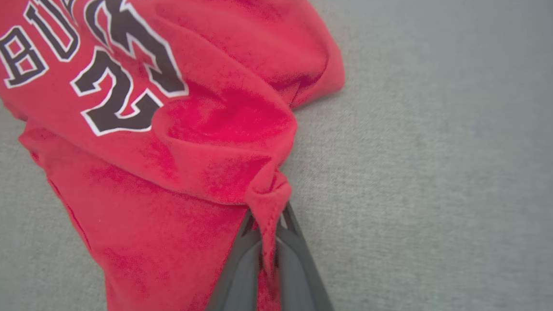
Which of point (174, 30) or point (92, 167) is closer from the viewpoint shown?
point (174, 30)

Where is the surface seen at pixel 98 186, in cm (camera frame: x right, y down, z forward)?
(-10.5, 1.9, 13.4)

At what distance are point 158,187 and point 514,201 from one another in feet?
0.631

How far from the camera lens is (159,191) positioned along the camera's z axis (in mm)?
132

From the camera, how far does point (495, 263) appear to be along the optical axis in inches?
4.51

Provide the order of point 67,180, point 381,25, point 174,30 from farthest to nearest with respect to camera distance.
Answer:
point 381,25
point 67,180
point 174,30

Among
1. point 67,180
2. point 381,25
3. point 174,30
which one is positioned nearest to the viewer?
point 174,30

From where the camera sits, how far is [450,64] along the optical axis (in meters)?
0.161

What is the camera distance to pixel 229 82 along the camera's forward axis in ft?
0.404

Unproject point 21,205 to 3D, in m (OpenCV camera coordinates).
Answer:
(-0.185, 0.036, 0.156)

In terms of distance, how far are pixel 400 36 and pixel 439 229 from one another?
5.29 inches

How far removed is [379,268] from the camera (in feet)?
0.387

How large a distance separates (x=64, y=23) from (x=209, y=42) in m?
0.118

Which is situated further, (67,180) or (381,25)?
(381,25)

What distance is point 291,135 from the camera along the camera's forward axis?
4.89 inches

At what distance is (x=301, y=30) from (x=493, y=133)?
128mm

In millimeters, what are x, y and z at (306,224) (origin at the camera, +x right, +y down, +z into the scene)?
(16, 38, 129)

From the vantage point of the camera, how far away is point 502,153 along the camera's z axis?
0.441 ft

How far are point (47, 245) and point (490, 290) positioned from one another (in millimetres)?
254

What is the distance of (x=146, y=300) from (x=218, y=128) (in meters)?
0.096

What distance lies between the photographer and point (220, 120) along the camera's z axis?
0.132 meters

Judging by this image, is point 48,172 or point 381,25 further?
point 381,25

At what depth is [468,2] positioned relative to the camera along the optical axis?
0.606 ft
